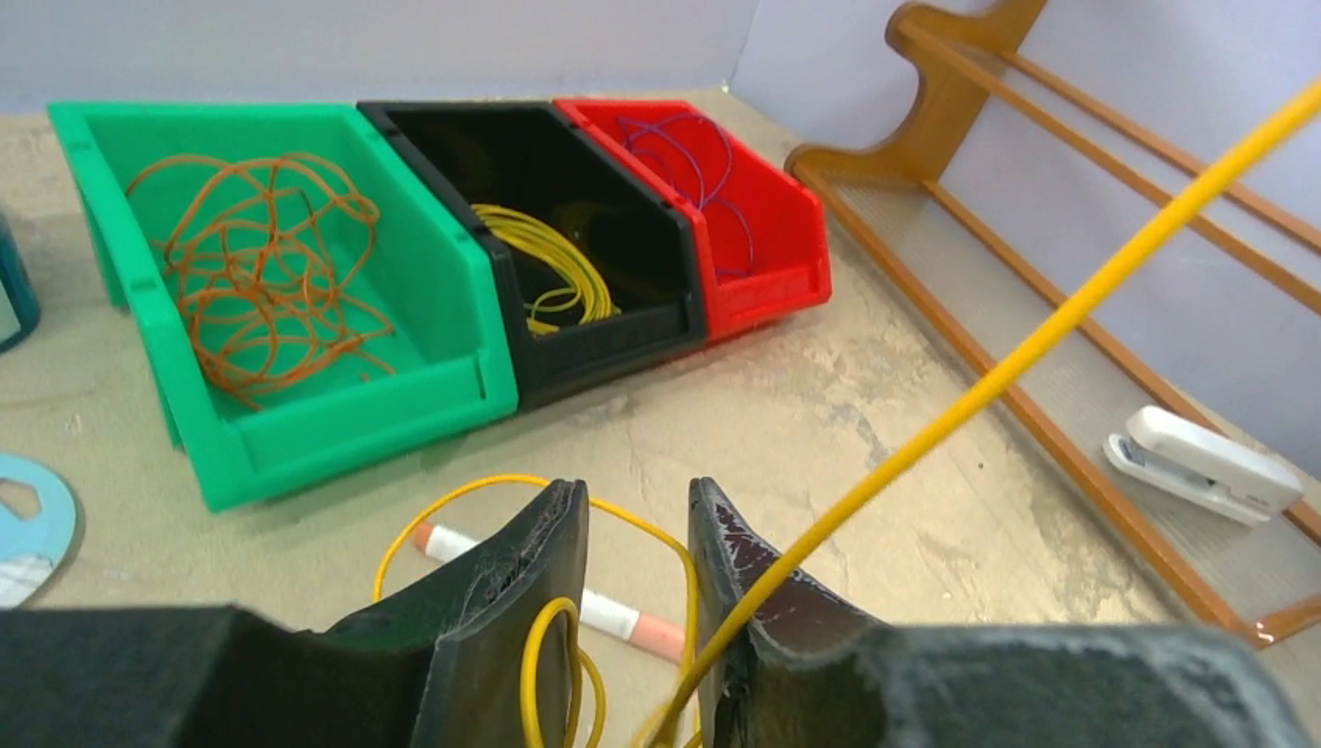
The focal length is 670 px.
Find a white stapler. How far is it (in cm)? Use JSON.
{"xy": [1200, 463], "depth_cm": 39.8}
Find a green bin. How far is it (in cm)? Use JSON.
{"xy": [405, 390], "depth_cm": 26.2}
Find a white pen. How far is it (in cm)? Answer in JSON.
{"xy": [600, 613], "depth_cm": 25.8}
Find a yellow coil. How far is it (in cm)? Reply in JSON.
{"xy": [549, 262], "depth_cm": 42.1}
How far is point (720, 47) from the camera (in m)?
0.772
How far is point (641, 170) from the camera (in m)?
0.382
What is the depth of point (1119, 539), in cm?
39.8
